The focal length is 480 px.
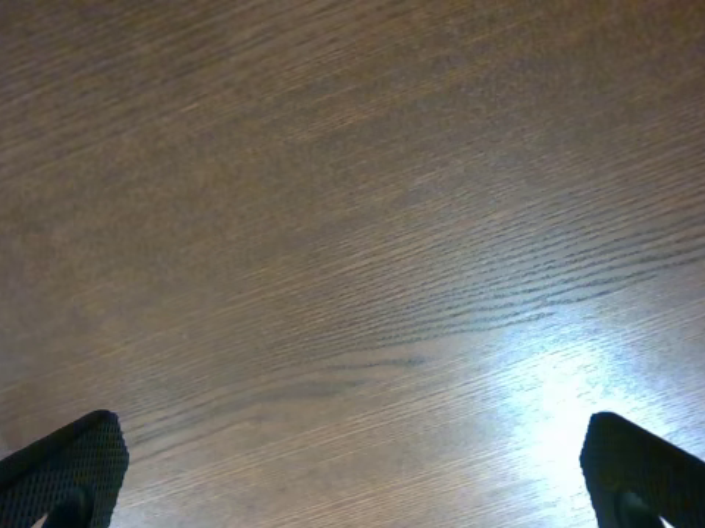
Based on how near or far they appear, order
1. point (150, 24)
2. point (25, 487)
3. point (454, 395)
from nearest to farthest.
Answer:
point (25, 487)
point (150, 24)
point (454, 395)

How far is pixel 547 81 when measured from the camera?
0.232 metres

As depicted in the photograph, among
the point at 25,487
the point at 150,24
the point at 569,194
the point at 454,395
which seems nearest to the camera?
the point at 25,487

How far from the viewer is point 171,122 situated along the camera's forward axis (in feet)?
0.765

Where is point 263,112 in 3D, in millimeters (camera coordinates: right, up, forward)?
(-44, 74, 233)

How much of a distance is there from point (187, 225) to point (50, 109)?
85 millimetres

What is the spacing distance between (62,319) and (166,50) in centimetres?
15.3

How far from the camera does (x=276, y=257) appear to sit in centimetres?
25.1

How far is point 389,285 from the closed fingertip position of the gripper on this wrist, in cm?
16.4

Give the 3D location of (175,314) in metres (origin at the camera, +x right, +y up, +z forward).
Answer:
(-0.096, -0.028, 0.258)

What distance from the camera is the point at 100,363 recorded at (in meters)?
0.265

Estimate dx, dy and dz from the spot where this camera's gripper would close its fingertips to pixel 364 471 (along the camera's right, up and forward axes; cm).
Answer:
(0.8, -9.0, 19.0)

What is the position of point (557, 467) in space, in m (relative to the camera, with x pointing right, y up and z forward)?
(0.124, -0.123, 0.287)

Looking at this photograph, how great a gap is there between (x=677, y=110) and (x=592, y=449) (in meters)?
0.216

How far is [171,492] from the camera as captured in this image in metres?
0.286

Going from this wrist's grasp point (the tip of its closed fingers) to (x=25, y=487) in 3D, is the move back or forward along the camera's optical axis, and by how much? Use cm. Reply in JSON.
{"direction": "back", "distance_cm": 2.7}

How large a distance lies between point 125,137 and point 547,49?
8.28 inches

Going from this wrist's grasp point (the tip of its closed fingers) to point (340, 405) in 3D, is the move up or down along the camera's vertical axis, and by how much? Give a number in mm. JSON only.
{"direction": "down", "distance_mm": 47}

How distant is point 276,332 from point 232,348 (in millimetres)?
26

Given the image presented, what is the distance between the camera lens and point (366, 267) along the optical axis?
254 millimetres

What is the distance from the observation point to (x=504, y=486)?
11.40 inches

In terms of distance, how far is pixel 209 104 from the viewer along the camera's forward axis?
0.232 m

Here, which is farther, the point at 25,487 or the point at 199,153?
the point at 199,153

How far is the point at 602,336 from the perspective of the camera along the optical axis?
266mm

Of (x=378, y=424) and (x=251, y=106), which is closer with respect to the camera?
(x=251, y=106)

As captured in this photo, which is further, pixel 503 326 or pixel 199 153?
pixel 503 326

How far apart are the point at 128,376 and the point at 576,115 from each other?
276 millimetres
